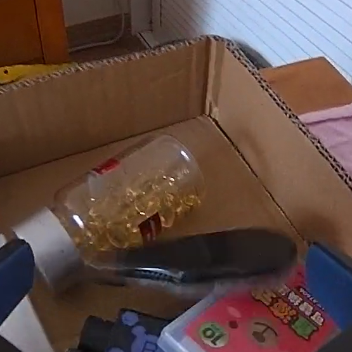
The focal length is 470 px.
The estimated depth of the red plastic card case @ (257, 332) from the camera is 18.0 cm.
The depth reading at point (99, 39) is 131.6 cm.
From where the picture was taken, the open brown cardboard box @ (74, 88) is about 25.7 cm away.
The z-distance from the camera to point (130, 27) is 134.0 cm.
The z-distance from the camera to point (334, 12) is 65.0 cm.
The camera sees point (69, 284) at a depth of 21.5 cm.
